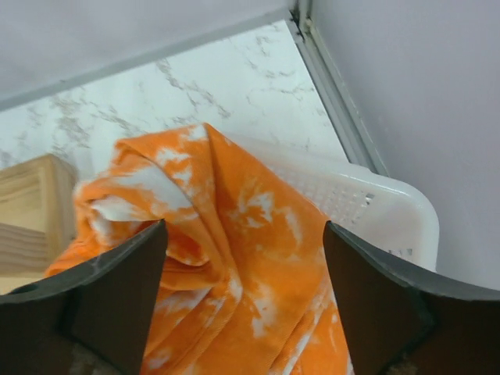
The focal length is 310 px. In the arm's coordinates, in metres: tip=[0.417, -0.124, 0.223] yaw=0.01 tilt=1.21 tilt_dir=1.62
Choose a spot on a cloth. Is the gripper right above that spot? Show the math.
Cloth: pixel (245, 306)
Where the gripper would land: (255, 250)
Gap right in the picture ≈ -0.006 m
Gap up in the picture ≈ -0.037 m
Picture right, in the arm's axes = (cos(yaw), sin(yaw)) = (cos(0.01), sin(0.01)) = (1.000, 0.010)
Picture up, in the arm's axes = (-sin(yaw), cos(yaw)) = (-0.010, 1.000)
Move = gap right · picture right + gap up · picture up = -0.006 · (1.000, 0.010) + (-0.037) · (-0.010, 1.000) = (-0.006, -0.037) m
New position = tip + move = (0.417, -0.124) + (-0.006, -0.037) = (0.411, -0.161) m
Length of the move = √((-0.006)² + (-0.037)²) = 0.037 m
Lined up (within 0.02 m)? 0.037 ≥ 0.02, so no
